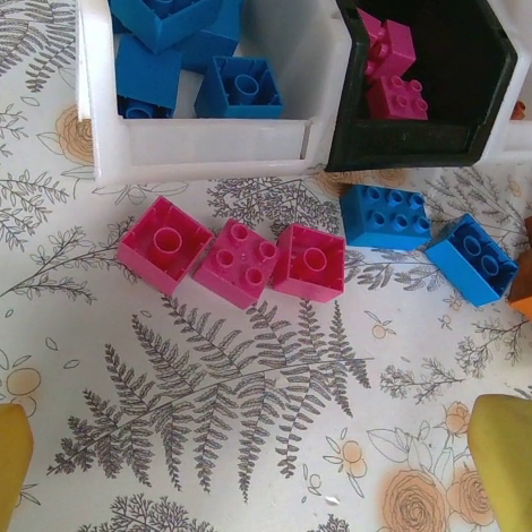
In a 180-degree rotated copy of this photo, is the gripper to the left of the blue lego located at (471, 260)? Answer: no
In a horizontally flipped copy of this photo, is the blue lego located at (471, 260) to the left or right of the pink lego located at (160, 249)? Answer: left
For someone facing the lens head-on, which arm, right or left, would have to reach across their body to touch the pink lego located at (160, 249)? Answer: left
